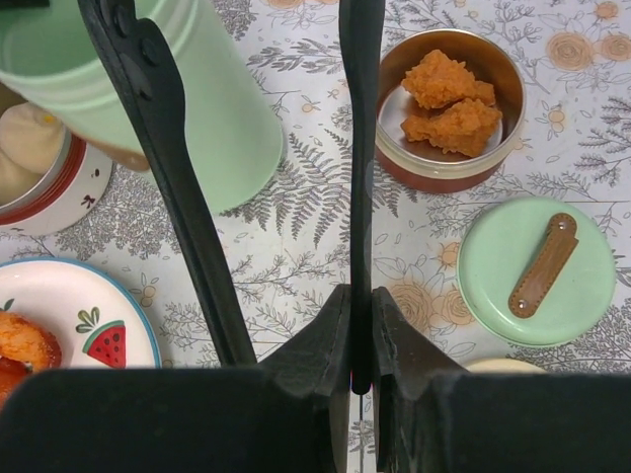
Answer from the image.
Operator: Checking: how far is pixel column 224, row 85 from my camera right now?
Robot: Pixel column 224, row 85 appears at a camera distance of 25.9 centimeters.
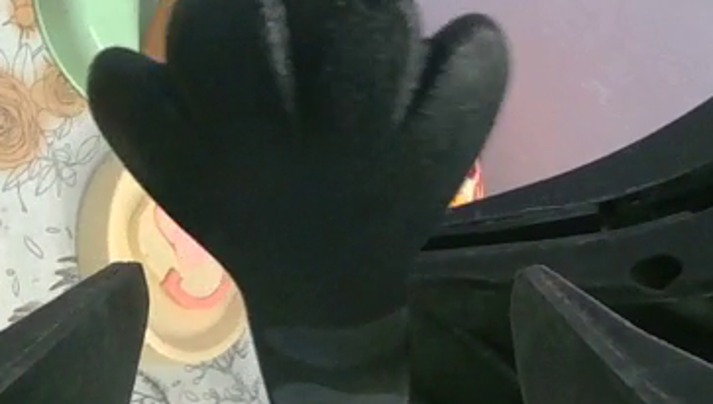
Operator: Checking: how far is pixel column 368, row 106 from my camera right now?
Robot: Pixel column 368, row 106 appears at a camera distance of 8.5 centimeters.
